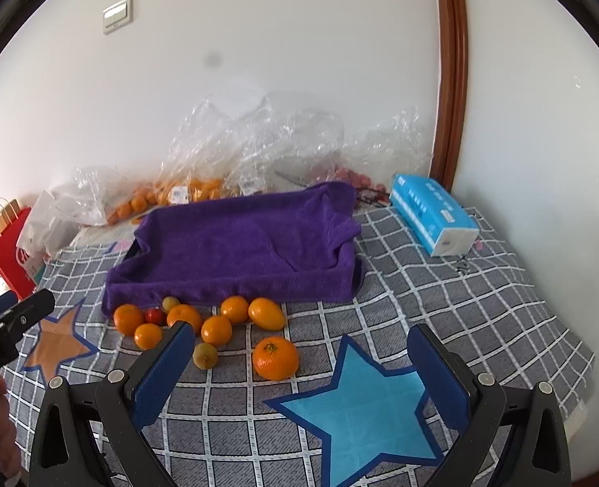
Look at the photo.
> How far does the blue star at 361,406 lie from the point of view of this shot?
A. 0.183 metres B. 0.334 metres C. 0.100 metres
A.
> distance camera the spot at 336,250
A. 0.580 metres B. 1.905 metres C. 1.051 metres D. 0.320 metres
D.
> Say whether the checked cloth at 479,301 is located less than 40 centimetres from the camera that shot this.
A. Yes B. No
A.
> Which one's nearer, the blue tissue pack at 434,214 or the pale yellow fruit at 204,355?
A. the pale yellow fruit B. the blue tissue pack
A.
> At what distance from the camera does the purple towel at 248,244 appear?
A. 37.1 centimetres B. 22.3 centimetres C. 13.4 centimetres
A.
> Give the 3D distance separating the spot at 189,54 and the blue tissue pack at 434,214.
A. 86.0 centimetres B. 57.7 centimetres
B.
